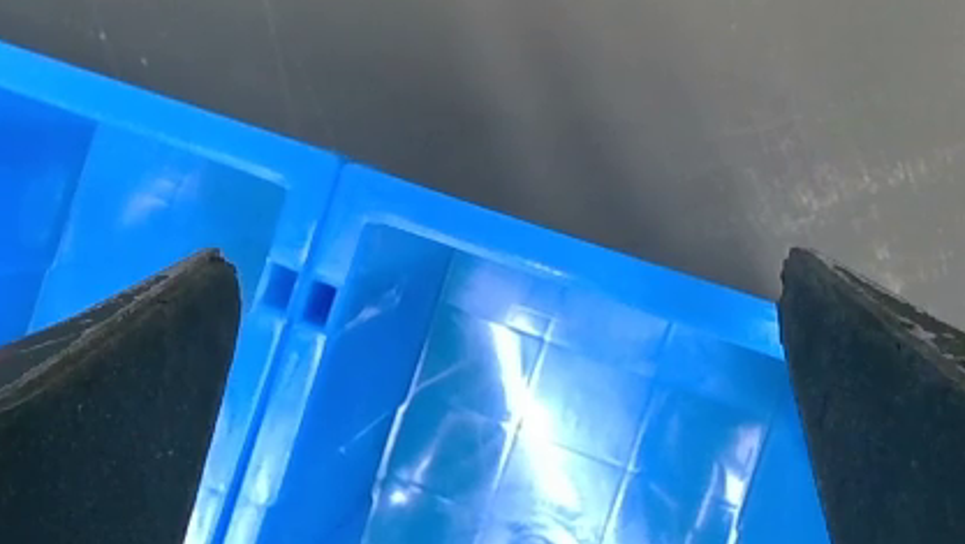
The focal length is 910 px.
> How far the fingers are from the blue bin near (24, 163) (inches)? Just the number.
9.7
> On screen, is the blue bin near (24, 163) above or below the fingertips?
above
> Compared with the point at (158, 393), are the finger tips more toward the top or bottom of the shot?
top
